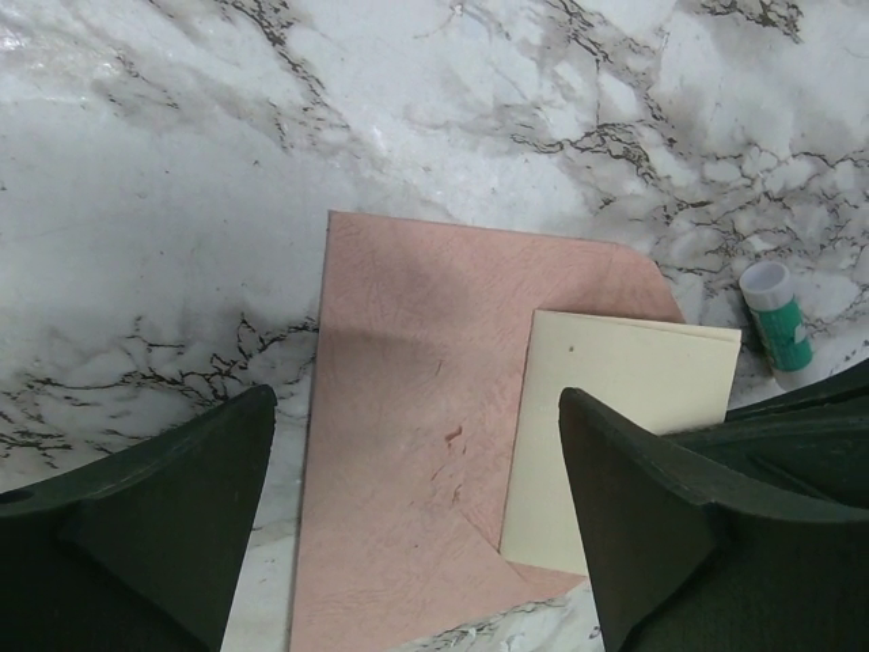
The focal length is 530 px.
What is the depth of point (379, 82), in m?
0.141
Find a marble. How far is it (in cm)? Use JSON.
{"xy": [185, 136], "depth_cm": 12.4}
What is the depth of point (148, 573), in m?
0.086
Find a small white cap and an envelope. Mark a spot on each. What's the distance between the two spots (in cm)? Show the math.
Small white cap: at (765, 284), depth: about 23.5 cm
Envelope: at (429, 304), depth: about 16.8 cm
Gap across the image: about 14.9 cm
Depth gap = 23.5 - 16.8 = 6.7 cm
Total distance = sqrt(gap across the image^2 + depth gap^2) = sqrt(14.9^2 + 6.7^2) = 16.3 cm
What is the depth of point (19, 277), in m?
0.117
